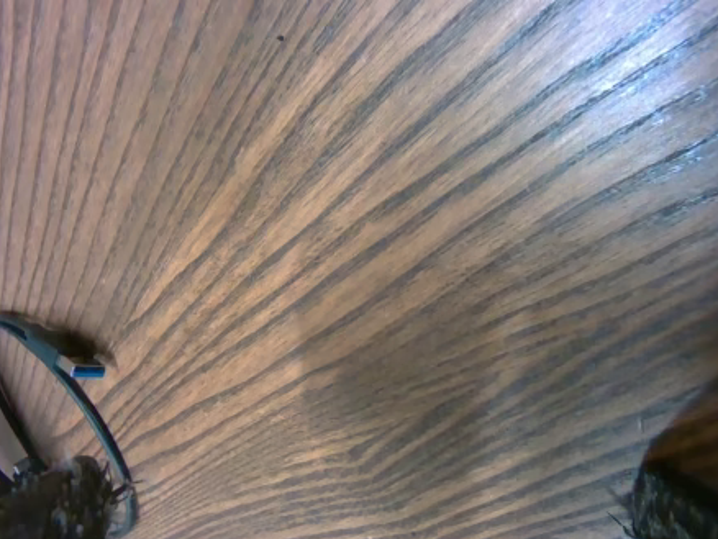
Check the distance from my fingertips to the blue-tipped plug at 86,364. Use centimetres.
16.3
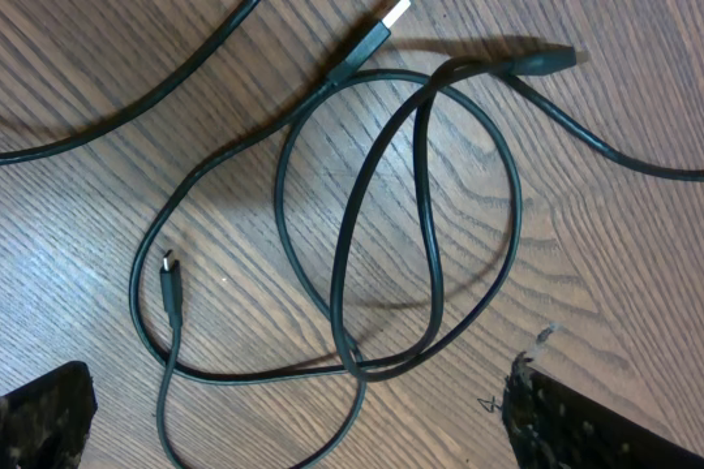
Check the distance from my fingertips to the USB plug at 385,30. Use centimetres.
13.2
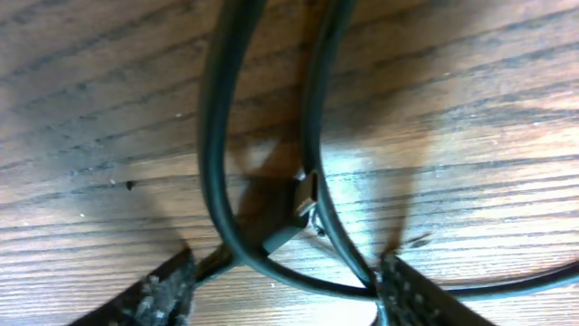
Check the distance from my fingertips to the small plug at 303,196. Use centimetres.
3.6
